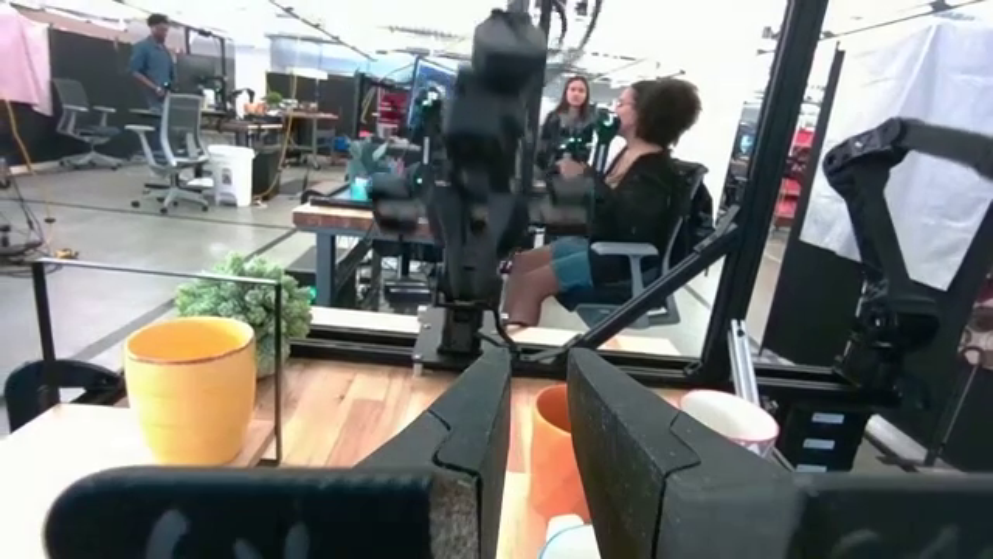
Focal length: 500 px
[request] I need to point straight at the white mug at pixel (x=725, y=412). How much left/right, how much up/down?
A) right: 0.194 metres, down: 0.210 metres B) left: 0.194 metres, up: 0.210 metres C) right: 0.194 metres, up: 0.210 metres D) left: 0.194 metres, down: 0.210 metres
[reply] A
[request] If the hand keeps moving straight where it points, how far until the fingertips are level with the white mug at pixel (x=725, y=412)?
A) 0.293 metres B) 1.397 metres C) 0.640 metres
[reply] A
